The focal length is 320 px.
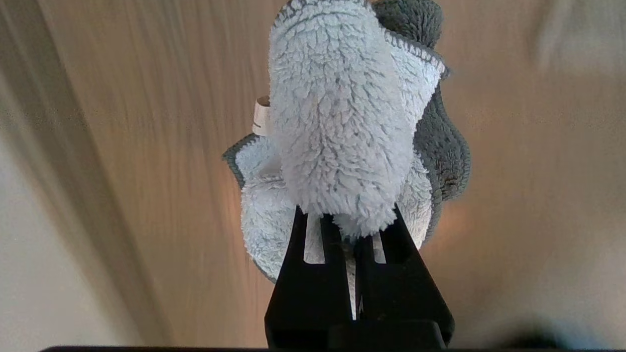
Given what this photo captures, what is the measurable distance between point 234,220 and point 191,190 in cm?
6.0

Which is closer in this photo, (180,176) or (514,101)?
(514,101)

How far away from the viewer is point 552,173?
1.047 ft

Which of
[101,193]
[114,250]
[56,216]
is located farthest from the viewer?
[114,250]

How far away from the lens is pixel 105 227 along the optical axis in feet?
1.220

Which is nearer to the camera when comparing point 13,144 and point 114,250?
point 13,144

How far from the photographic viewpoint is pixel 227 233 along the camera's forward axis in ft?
1.283

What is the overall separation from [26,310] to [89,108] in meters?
0.194

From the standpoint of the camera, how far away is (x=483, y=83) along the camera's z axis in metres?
0.270

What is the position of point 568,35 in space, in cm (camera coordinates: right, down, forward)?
(19.0, -10.5, 24.2)

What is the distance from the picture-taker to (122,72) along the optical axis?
0.909ft

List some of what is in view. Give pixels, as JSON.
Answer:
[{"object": "cloth", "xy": [337, 126]}]

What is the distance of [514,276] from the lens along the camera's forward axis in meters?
0.413

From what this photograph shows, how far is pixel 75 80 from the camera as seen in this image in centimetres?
28.2

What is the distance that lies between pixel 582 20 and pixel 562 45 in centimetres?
1.8

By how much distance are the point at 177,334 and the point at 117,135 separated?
0.383 m

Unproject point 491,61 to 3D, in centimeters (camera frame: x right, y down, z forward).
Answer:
(14.2, -9.1, 25.9)

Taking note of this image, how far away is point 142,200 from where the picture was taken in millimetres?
362
